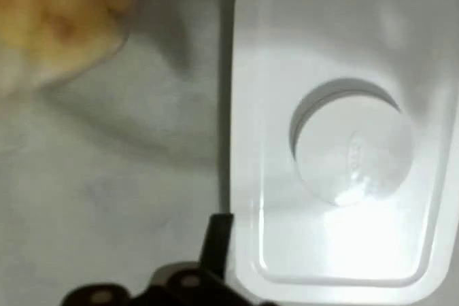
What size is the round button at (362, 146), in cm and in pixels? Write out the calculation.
Physical size ≈ 5.9 cm
Edge pixels: (295, 161), (412, 135)
Apparent size = √((412 − 295)² + (161 − 135)²) = 120 px
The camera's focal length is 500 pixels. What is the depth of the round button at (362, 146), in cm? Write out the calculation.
Depth = focal length × physical size ÷ apparent size = 500 × 5.9 ÷ 120 = 24.6 cm
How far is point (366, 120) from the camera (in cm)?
24.5
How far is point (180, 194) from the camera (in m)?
0.26
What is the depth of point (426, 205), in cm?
26.3
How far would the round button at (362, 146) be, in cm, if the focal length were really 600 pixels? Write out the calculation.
Depth = focal length × physical size ÷ apparent size = 600 × 5.9 ÷ 120 = 29.5 cm
